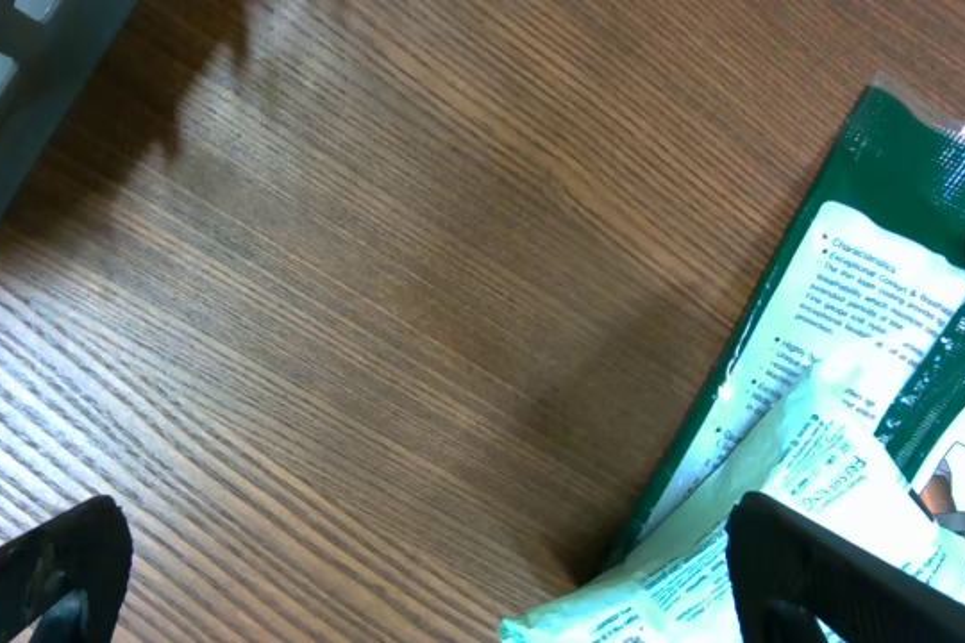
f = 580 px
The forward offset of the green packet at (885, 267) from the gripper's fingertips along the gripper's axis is 100 mm.
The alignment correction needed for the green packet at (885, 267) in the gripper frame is 143 mm right and 9 mm up.
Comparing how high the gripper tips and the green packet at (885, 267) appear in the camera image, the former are lower.
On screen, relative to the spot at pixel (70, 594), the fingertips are higher.
